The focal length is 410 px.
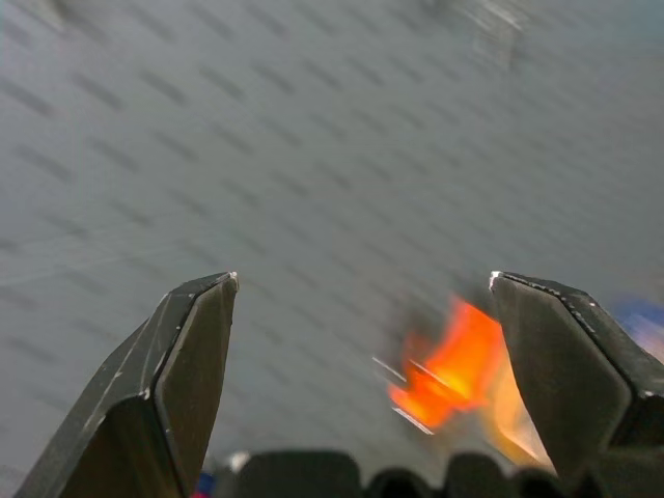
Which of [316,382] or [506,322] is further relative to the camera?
[316,382]

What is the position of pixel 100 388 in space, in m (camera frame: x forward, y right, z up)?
(0.063, -0.036, -0.021)

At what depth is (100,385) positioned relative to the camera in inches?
2.50

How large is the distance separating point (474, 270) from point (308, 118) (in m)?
0.159

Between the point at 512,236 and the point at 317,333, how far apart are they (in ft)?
0.552

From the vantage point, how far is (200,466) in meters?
0.076

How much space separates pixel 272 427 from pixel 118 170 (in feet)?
0.534

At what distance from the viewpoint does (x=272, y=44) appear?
21.2 centimetres

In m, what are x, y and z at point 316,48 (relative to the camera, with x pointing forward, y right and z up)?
(0.222, -0.008, 0.111)

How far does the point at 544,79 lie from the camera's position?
297 mm

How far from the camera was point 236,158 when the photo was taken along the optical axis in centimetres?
20.7

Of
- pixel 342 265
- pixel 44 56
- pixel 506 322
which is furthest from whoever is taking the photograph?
pixel 342 265

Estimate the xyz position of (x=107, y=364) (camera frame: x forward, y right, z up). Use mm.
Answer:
(67, -37, -19)

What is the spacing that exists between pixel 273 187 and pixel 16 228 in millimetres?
116

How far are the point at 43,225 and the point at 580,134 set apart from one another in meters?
0.367

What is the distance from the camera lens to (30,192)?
17.1 centimetres

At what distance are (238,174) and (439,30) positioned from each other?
158 mm

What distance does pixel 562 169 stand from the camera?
0.321m

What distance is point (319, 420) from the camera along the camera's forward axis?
0.251 m

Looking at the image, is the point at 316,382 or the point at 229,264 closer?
the point at 229,264

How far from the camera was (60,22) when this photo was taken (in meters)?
0.172

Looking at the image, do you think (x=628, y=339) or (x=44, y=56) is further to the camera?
(x=44, y=56)

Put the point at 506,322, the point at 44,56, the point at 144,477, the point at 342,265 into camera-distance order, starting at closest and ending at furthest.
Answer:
the point at 144,477 → the point at 506,322 → the point at 44,56 → the point at 342,265
